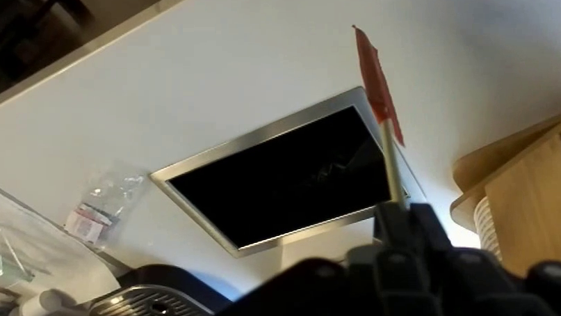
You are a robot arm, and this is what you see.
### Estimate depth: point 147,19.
Approximately 0.480 metres.

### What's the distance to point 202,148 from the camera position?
I'd estimate 0.579 metres.

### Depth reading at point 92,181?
That's 0.636 metres.

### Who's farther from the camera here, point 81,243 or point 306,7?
Looks like point 81,243.

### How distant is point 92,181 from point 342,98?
0.328 metres or so.

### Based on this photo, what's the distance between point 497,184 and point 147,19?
Somewhere around 0.379 metres.

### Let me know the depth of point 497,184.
Somewhere near 0.517 metres.

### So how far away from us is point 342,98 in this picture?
About 0.513 metres from the camera.

